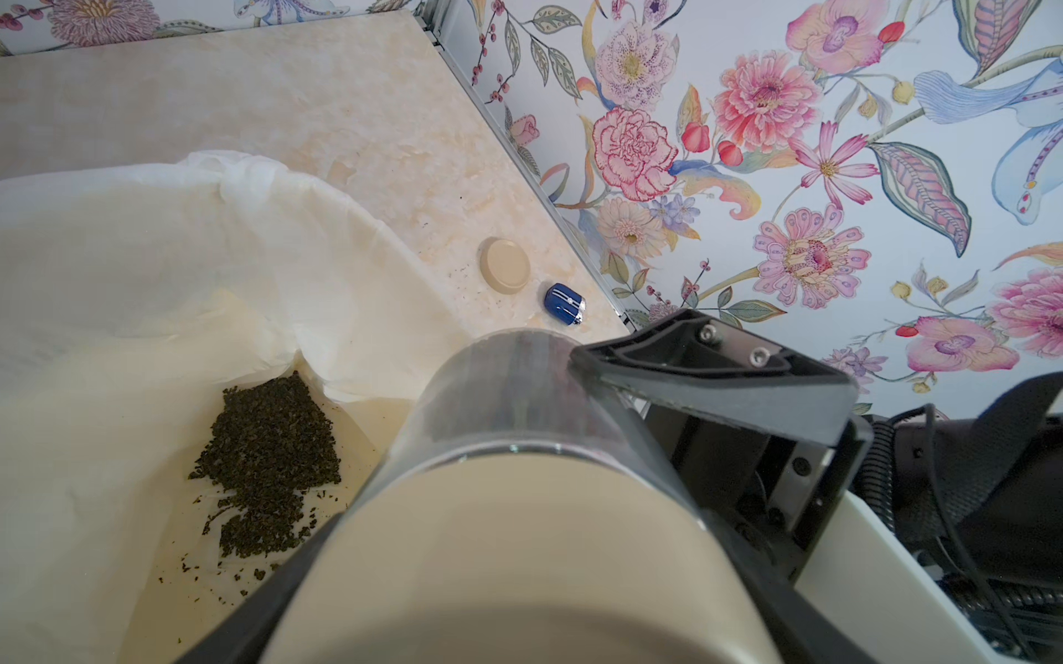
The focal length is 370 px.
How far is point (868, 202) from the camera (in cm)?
47.1
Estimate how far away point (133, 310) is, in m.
0.20
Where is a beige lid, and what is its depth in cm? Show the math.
Location: (504, 259)
Edge pixels: (505, 239), (505, 293)
Apparent size = 293 - 239 = 54 px
Physical size ~ 8.5 cm
Depth = focal length * physical size / apparent size = 370 * 8.5 / 54 = 58.2 cm
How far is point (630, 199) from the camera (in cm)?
66.6
